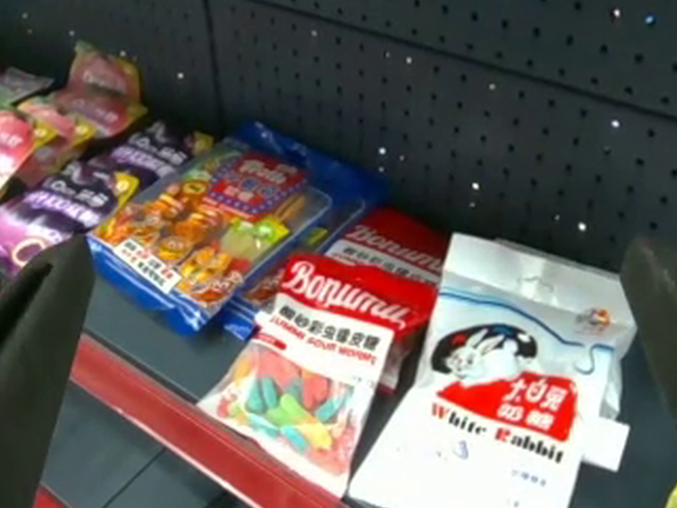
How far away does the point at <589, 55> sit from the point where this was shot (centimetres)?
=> 50.1
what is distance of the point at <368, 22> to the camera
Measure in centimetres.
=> 58.7
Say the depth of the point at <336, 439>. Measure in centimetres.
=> 47.6
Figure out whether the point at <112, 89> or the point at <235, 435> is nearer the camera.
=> point at <235, 435>
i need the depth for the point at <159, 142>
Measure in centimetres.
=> 74.7
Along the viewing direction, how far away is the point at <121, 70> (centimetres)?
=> 81.6
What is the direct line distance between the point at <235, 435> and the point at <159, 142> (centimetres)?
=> 37.4
